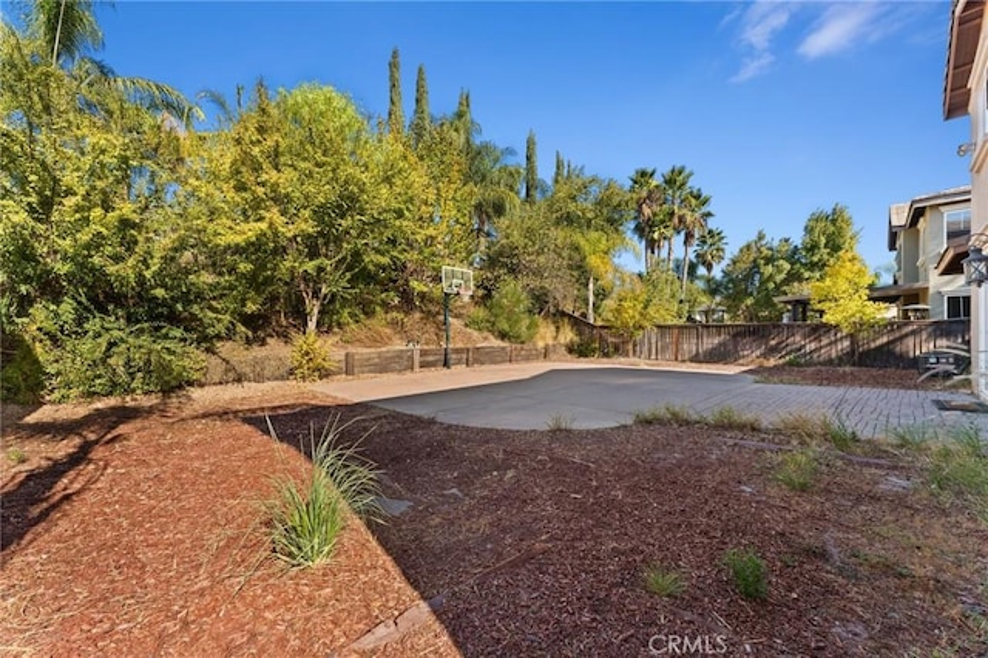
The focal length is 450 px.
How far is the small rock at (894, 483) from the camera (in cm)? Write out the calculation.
Endpoints: (881, 480), (913, 487)
True size ≈ 26.6 cm
Size in pixels = √((913 - 881)² + (487 - 480)²) = 33 px
Depth = focal length × true size / size in pixels = 450 × 26.6 / 33 = 362.7 cm
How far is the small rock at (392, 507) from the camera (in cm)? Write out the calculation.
Endpoints: (377, 500), (411, 506)
True size ≈ 25.7 cm
Size in pixels = √((411 - 377)² + (506 - 500)²) = 35 px
Depth = focal length × true size / size in pixels = 450 × 25.7 / 35 = 330.4 cm
